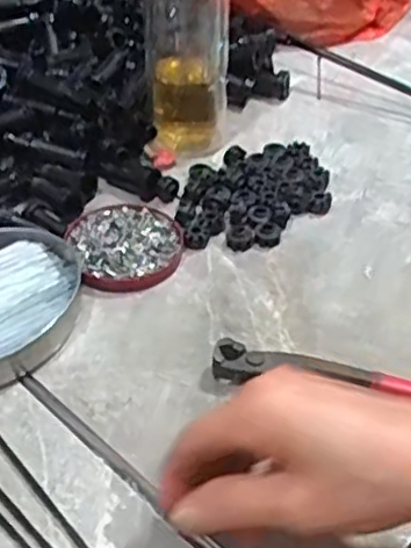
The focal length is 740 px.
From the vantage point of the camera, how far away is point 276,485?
0.298m

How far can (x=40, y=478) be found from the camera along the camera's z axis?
384 mm

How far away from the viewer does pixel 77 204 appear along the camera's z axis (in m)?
0.543

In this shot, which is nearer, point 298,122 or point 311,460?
point 311,460

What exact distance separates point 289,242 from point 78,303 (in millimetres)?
159

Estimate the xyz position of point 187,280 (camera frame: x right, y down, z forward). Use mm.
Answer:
(-12, 5, 504)

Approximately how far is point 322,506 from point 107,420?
16.2 cm

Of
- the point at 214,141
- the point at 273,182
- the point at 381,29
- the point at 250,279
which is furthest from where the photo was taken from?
the point at 381,29

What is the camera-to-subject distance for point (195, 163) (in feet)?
1.959

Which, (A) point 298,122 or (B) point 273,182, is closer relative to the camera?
(B) point 273,182

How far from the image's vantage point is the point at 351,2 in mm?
762

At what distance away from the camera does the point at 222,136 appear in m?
0.640

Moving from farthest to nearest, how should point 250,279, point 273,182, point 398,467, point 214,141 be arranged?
point 214,141 > point 273,182 > point 250,279 > point 398,467

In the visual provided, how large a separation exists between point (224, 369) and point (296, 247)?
13.9 centimetres

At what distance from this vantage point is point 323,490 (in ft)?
0.944

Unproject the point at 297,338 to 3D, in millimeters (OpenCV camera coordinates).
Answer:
(58, 41, 465)

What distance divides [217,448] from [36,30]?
1.654ft

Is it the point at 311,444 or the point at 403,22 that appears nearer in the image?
the point at 311,444

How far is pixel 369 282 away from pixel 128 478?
0.218m

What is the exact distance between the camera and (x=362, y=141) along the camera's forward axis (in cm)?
63.4

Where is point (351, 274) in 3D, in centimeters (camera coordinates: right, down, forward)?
(10.0, 0.1, 50.8)

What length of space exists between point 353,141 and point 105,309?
278mm

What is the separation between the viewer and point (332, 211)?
0.560 meters
